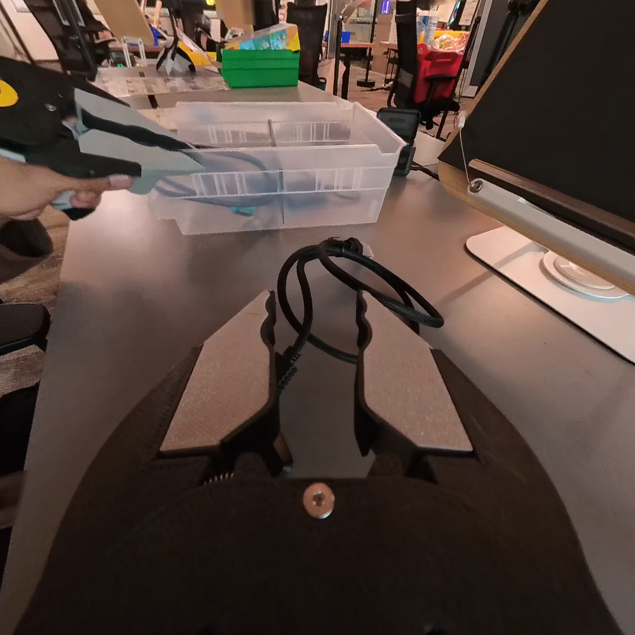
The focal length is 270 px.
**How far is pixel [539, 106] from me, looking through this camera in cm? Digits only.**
22.9

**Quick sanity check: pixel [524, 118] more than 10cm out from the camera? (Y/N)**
Y

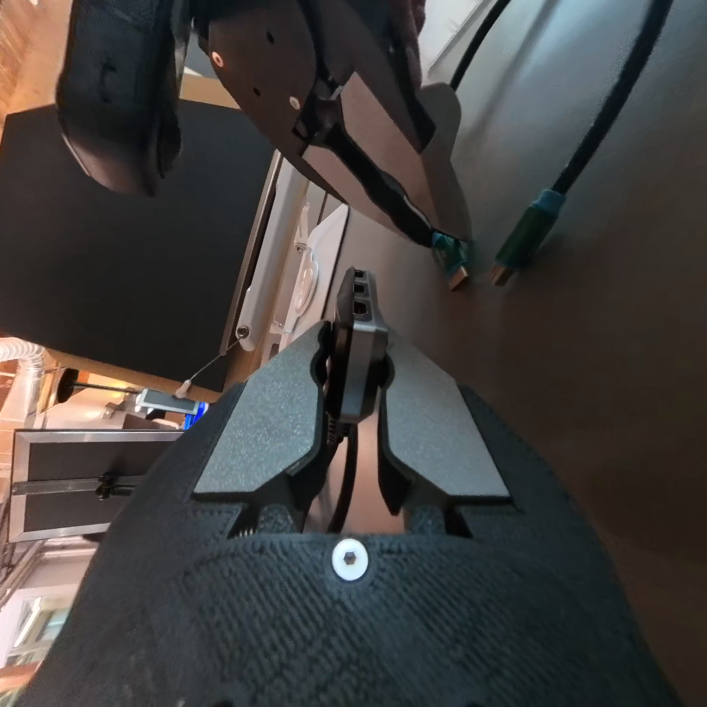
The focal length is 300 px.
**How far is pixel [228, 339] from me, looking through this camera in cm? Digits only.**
28.7

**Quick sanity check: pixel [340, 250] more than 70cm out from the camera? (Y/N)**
N

